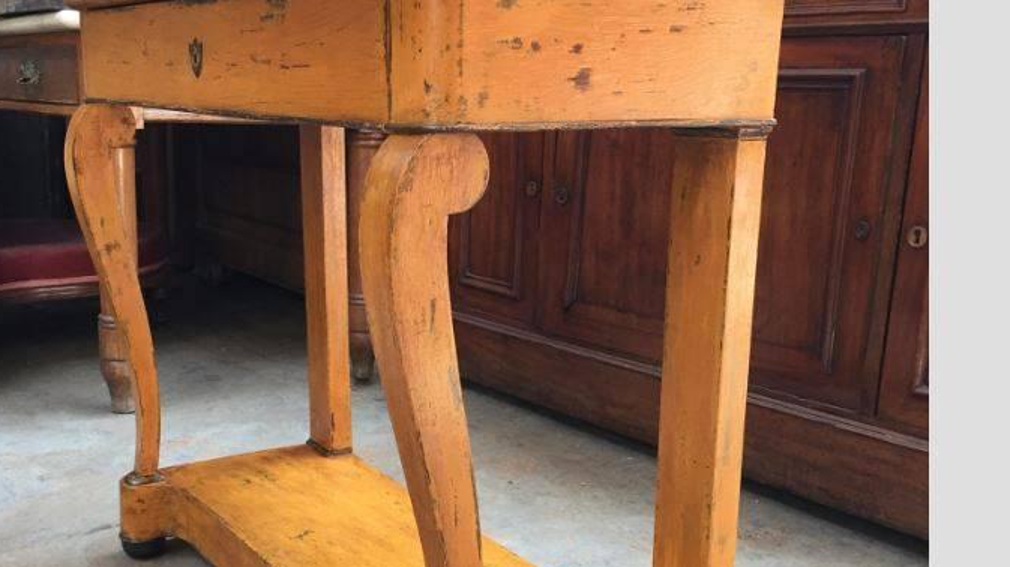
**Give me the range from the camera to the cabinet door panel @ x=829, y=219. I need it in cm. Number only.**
209

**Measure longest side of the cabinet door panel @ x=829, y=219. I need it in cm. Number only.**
54

